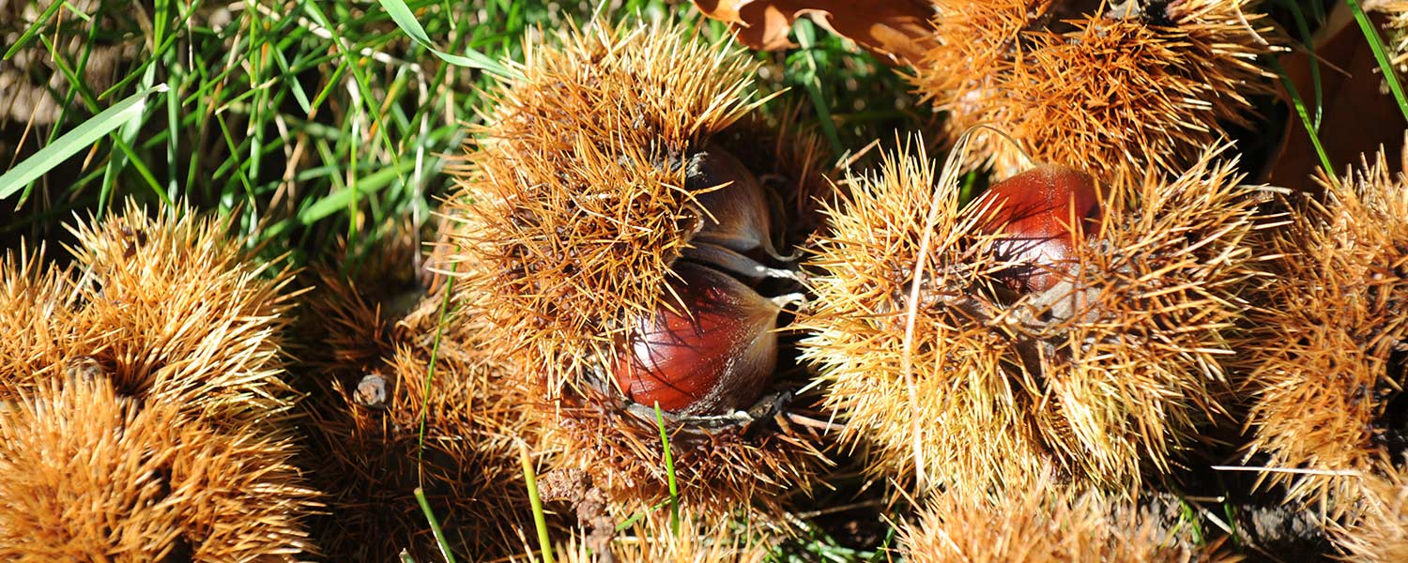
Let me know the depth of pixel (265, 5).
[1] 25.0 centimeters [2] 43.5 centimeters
1
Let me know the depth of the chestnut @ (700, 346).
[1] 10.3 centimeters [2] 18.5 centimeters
2
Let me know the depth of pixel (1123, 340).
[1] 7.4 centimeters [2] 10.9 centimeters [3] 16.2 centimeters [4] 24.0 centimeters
3
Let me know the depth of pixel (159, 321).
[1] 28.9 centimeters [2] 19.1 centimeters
2
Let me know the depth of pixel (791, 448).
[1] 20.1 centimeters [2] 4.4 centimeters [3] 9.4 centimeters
1
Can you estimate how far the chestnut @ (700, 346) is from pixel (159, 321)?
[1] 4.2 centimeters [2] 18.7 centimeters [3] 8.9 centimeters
3
